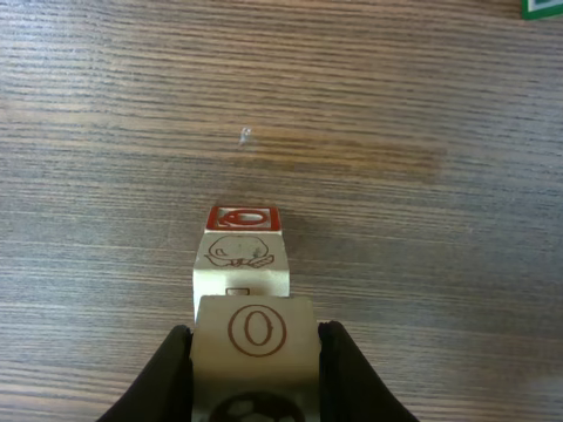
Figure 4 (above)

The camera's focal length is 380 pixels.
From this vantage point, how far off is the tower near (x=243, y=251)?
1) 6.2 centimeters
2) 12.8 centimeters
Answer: 2)
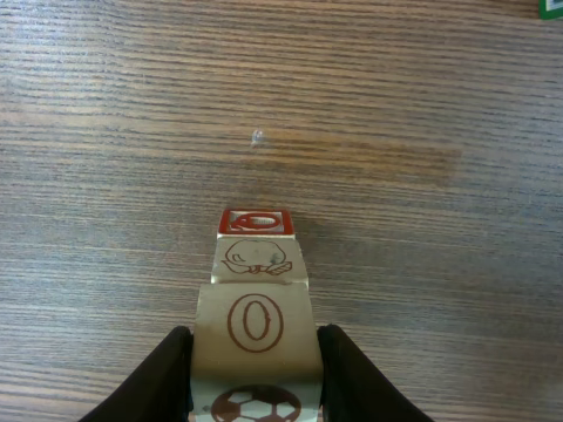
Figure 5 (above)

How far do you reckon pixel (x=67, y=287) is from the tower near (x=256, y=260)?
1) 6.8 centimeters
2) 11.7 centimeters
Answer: 2)
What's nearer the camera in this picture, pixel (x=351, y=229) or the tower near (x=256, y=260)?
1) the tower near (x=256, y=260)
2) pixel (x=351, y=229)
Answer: 1)
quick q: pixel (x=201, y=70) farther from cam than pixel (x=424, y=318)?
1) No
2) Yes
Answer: 1)
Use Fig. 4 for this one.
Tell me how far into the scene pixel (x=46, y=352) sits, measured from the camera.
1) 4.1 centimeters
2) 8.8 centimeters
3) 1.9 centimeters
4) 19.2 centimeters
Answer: 4)
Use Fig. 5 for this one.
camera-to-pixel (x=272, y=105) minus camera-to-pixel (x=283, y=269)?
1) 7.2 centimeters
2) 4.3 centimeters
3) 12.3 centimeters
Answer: 2)
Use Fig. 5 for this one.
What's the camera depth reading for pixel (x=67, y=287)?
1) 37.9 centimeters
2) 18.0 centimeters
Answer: 2)
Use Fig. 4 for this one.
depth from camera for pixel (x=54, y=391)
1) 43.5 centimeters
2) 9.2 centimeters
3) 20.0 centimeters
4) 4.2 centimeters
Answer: 3)
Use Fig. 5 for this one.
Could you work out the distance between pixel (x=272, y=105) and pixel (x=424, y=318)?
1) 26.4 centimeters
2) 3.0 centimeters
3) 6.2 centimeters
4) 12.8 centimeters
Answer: 4)
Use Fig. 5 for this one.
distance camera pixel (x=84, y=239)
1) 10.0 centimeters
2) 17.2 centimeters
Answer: 2)
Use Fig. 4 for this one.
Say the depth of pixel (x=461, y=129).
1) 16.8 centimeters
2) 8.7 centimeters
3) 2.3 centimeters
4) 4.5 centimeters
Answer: 1)
